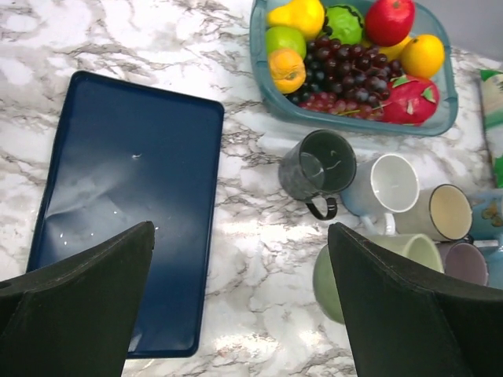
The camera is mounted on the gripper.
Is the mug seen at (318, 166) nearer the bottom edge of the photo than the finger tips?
No
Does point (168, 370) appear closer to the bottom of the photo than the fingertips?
Yes
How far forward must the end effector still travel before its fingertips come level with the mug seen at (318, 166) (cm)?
26.8 centimetres
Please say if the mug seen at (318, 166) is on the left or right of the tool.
Right
